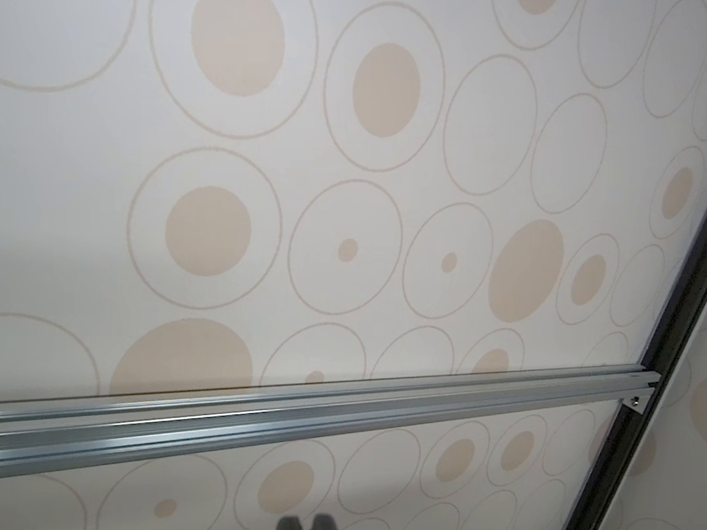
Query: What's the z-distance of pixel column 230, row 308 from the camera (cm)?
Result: Its depth is about 31.5 cm.
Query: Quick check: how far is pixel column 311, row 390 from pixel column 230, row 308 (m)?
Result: It's about 0.099 m.
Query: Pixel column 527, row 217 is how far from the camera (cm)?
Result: That's 45.4 cm.
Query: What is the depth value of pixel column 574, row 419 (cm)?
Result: 64.0 cm, roughly.
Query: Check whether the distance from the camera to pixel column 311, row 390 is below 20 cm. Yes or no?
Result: no
